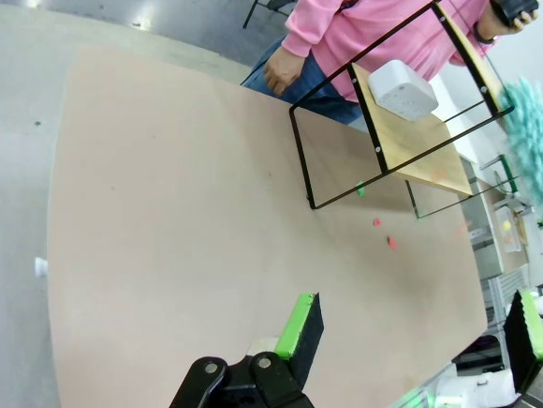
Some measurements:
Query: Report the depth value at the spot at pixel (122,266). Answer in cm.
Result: 38.5
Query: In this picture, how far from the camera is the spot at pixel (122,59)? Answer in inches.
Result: 19.8
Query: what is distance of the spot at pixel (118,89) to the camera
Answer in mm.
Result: 480
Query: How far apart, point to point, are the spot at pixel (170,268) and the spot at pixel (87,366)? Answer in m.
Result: 0.182
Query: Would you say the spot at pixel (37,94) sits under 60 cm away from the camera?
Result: No.
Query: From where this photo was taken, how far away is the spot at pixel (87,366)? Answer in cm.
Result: 29.3
